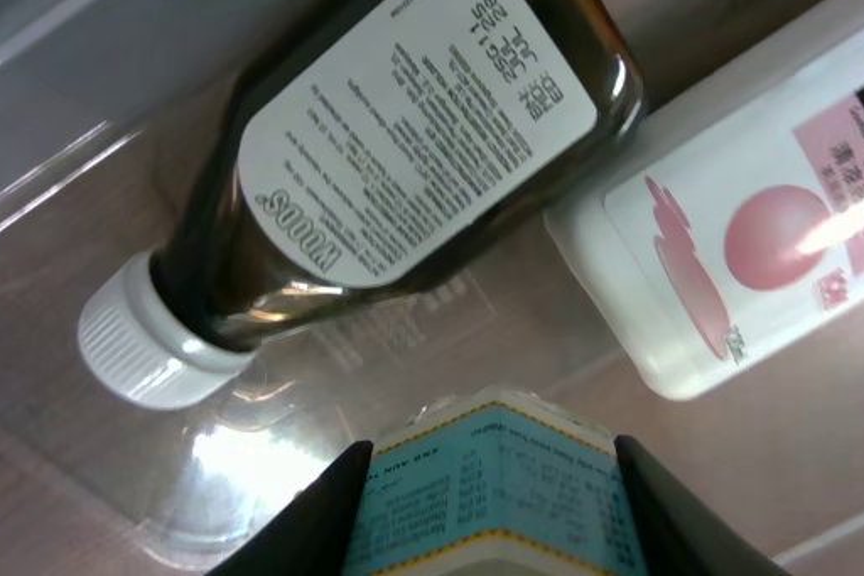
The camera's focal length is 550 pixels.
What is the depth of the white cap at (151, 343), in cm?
10.0
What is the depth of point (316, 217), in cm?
9.2
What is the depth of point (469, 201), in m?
0.095
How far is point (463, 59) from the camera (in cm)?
8.5
